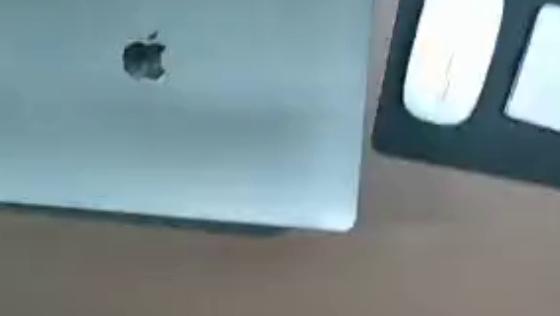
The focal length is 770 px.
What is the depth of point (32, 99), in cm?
51.0
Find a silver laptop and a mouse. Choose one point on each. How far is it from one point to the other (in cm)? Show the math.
Silver laptop: at (162, 66), depth ≈ 51.6 cm
Mouse: at (460, 16), depth ≈ 54.5 cm
Difference in the image plane ≈ 20.9 cm
Depth difference = 54.5 - 51.6 = 2.9 cm
Distance = sqrt(difference in the image plane^2 + depth difference^2) = sqrt(20.9^2 + 2.9^2) = 21.1 cm
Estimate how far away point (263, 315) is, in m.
0.623
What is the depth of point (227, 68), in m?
0.518
